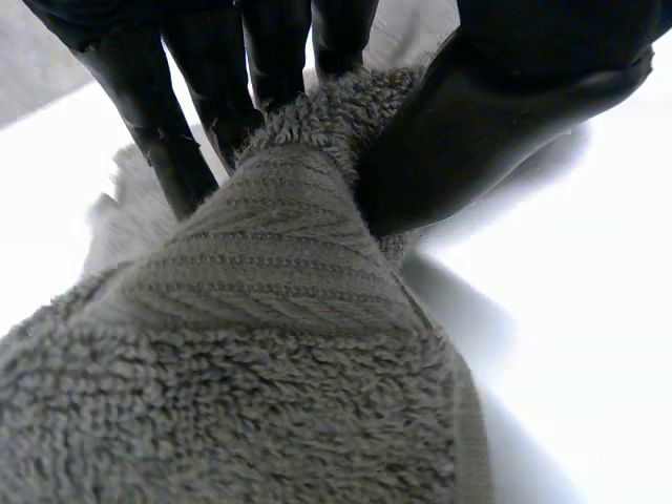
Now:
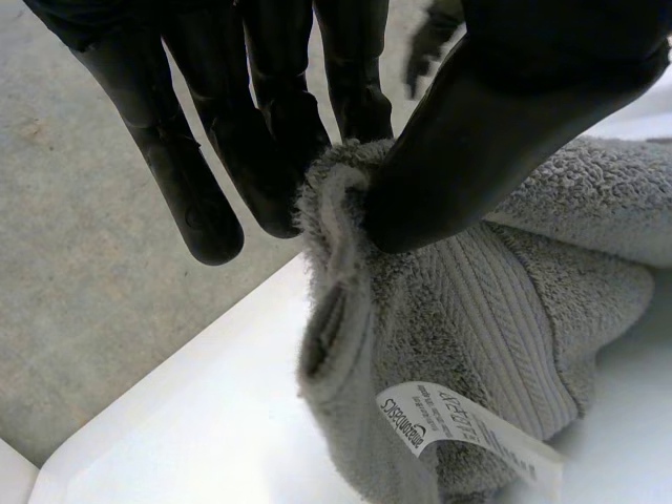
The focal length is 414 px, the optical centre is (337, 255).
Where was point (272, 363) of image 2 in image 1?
[84, 141]
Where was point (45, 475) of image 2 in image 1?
out of view
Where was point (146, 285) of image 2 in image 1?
out of view
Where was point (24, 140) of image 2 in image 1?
out of view
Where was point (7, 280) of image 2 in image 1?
out of view
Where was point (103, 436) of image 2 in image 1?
out of view
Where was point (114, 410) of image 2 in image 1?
out of view
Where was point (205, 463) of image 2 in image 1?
out of view
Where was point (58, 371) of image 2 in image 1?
out of view
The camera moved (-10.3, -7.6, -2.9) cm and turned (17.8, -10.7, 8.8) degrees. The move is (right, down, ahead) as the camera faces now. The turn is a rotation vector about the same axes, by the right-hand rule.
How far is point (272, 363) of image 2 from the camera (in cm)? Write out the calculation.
Match in image 1: (84, 141)
Lens distortion: small
With the camera's turn undone = (84, 141) rotated by (-17.8, 10.7, -8.8) degrees = (181, 306)
Shift in x = 181 − 272 = -91 px
Pixels from centre = 181 − 337 = -156 px
Depth = (focal length × move right − pixels from centre × move ahead) ÷ shift = (414 × (-10.3) − (-156) × (-2.9)) ÷ (-91) = (-4264.2 − 452.4) ÷ (-91) = -4716.6 ÷ (-91) = 51.8 cm
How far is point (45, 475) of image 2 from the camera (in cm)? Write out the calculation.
Match in image 1: out of view, so can't triangulate
Depth by eye ≈ 59.5 cm
